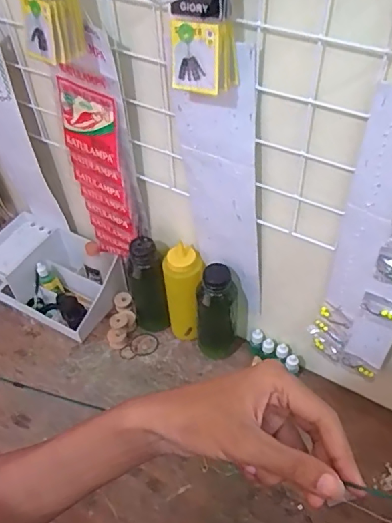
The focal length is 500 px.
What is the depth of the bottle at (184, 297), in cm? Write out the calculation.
Edges: (182, 243), (182, 341)
Real size ≈ 15.8 cm
Apparent size = 341 − 243 = 98 px
Depth = focal length × real size / apparent size = 500 × 15.8 / 98 = 80.6 cm
